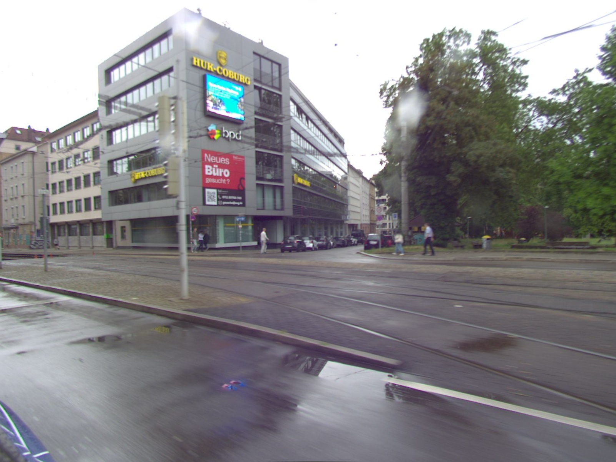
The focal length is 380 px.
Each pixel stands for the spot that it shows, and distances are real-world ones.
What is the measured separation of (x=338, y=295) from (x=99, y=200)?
154 ft

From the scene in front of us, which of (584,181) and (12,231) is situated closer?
(584,181)

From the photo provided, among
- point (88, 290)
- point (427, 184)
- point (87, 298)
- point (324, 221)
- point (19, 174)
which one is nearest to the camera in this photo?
point (87, 298)

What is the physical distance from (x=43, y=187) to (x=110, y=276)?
184ft

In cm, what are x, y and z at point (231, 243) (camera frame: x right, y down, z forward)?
(-684, 111, 3446)

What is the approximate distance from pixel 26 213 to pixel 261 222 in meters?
42.9

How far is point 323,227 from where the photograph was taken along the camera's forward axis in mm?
59298

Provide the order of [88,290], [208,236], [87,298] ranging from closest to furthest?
[87,298]
[88,290]
[208,236]

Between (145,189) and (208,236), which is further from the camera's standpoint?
(145,189)

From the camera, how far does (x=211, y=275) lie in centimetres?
1561

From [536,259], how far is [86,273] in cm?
2144

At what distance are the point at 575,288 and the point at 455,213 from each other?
1805cm

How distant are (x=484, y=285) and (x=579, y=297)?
2.97 m

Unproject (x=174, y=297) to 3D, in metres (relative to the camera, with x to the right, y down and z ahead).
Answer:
(-3.38, 1.63, 9.82)

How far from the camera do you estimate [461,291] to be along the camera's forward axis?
33.0 ft

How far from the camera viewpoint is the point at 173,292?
10.7m

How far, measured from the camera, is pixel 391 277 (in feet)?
45.5

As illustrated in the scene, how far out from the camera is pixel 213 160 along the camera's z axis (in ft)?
107

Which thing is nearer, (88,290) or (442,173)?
(88,290)

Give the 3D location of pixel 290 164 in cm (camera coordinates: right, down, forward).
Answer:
(-177, -674, 4016)

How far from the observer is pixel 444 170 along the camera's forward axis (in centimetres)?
2827

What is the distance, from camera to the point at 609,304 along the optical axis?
7770 millimetres

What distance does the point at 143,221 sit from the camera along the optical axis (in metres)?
35.3
